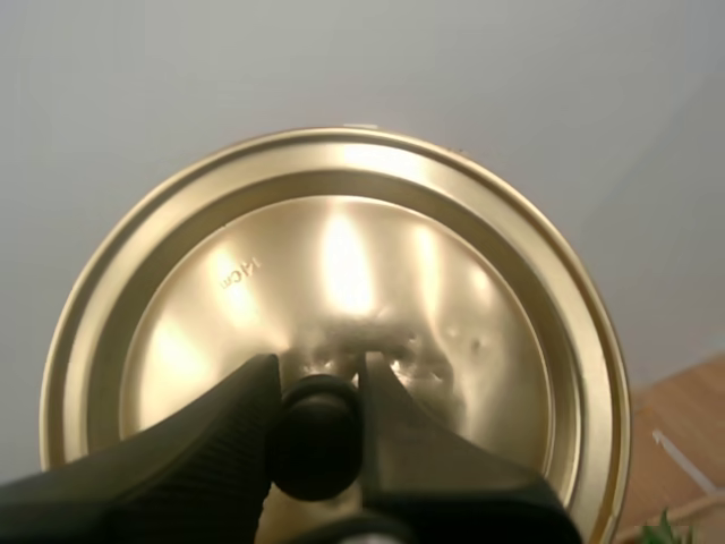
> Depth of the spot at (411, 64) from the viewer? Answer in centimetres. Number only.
30.7
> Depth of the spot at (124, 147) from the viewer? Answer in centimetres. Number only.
28.7
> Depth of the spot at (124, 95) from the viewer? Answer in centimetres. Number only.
27.1
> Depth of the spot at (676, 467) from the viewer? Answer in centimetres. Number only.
50.1
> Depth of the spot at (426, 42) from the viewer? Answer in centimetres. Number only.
30.2
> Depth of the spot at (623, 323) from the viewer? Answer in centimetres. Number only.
51.2
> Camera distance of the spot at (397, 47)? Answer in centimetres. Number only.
29.8
